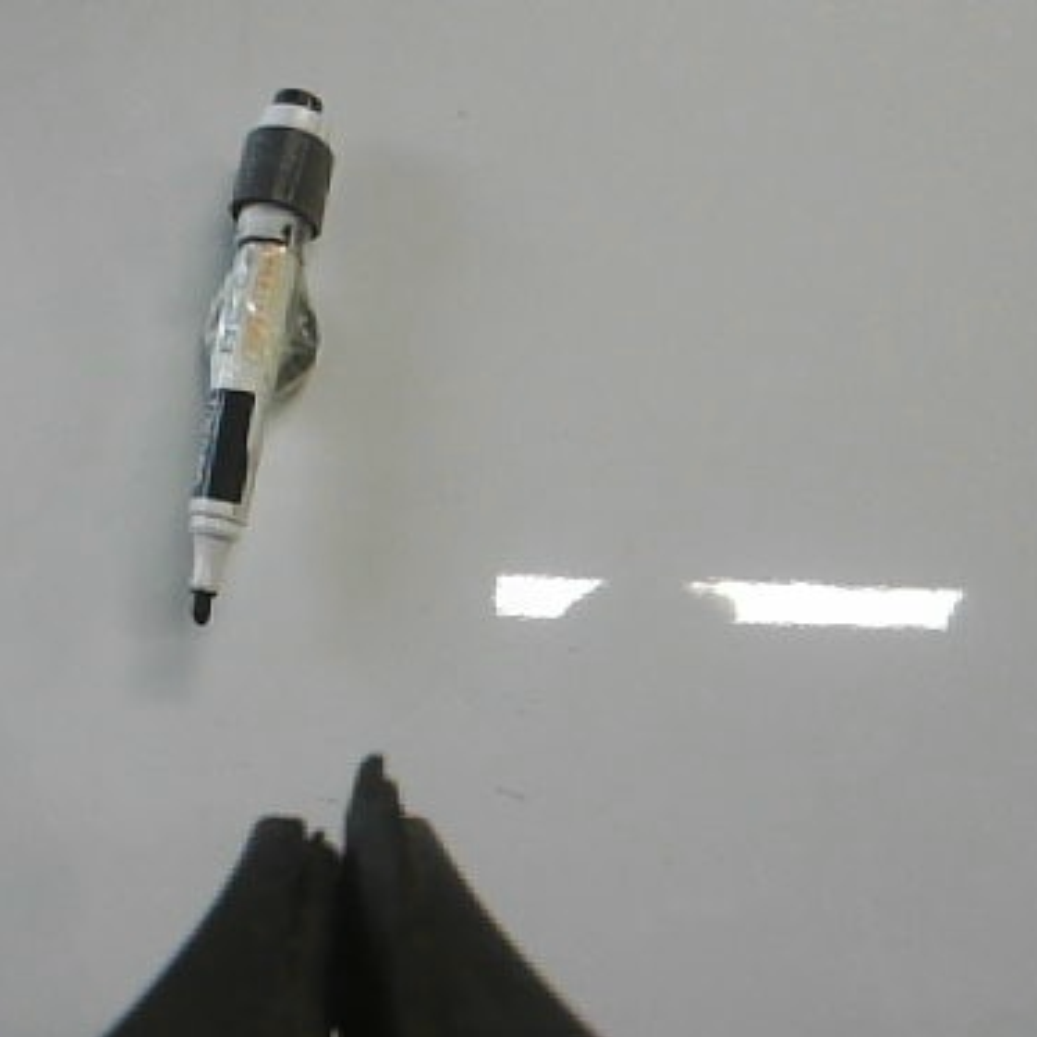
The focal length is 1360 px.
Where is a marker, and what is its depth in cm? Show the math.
Position in the image: (250, 345)
Opposite edges: (244, 526), (283, 89)
Size in the image = sqrt((283 - 244)^2 + (526 - 89)^2) = 439 px
Actual size: about 11.2 cm
Distance from the camera = focal length * actual size / size in the image = 1360 * 11.2 / 439 = 34.7 cm
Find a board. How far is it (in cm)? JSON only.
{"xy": [847, 278], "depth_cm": 36.0}
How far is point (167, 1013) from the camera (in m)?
0.09
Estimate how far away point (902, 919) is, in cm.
34.4
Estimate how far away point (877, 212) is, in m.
0.36
